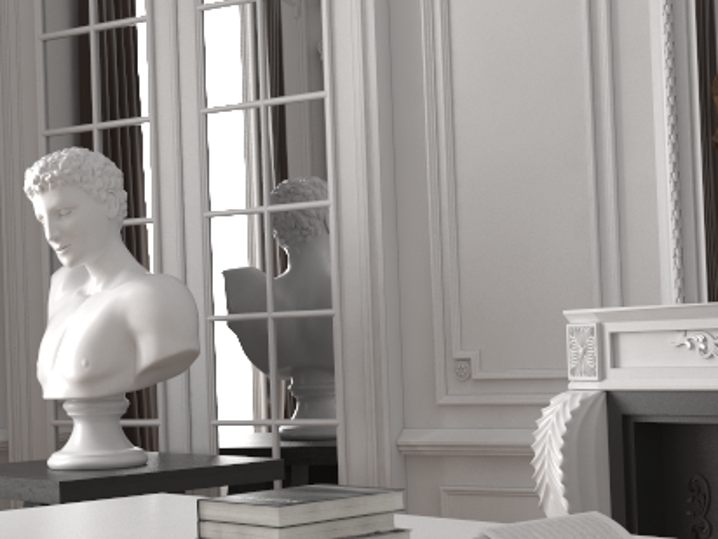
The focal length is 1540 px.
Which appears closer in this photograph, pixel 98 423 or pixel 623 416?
pixel 623 416

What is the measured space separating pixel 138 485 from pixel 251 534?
1.94 metres

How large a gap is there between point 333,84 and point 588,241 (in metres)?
0.95

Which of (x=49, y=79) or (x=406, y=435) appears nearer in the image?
(x=406, y=435)

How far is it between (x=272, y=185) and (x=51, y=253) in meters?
0.96

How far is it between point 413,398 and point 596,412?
0.93 metres

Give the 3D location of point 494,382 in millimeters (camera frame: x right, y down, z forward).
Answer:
(389, 327, 4448)

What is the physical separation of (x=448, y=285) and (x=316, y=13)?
0.94 meters

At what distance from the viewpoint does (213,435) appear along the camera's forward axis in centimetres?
490

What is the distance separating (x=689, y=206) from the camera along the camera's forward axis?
405cm

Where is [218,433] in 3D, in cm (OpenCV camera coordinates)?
(-45, 52, 490)

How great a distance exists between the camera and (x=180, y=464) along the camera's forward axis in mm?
4369

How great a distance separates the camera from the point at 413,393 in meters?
4.59

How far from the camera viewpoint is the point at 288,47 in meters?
4.79

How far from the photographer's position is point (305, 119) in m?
4.75

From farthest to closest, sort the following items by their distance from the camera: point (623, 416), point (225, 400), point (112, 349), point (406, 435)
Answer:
point (225, 400) > point (406, 435) > point (112, 349) > point (623, 416)

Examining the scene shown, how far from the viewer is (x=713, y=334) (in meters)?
3.56

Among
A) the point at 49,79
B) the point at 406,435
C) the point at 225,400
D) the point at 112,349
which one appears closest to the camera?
the point at 112,349

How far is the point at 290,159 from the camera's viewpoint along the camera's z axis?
478cm

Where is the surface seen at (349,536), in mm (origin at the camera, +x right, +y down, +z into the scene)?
(-14, 397, 2286)

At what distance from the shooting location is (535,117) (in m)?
4.39

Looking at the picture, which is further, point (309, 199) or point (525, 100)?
point (309, 199)

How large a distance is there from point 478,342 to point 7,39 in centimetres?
209
